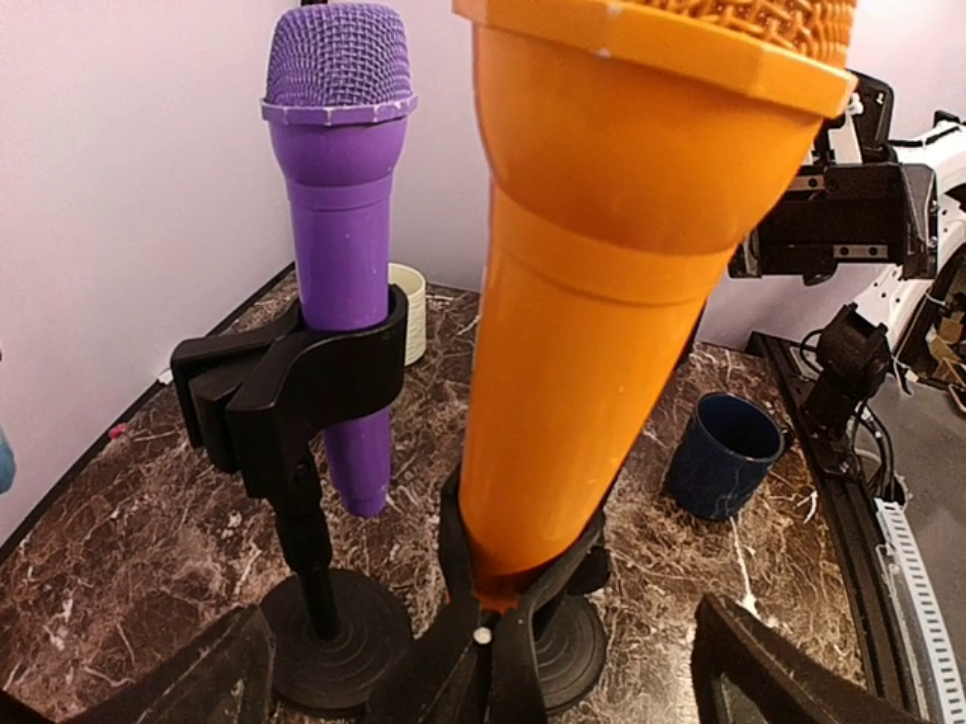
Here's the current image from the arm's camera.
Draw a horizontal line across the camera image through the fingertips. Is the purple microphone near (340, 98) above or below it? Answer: above
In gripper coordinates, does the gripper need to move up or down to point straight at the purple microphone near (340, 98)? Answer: up
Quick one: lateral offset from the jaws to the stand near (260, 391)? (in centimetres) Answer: 6.6 centimetres to the left
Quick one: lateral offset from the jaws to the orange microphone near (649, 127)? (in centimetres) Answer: 1.6 centimetres to the right
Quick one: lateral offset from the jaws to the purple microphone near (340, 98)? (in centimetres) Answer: 3.9 centimetres to the left
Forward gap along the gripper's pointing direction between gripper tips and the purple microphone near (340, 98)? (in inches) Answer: 3.3 inches
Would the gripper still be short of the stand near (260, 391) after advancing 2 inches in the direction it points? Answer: yes
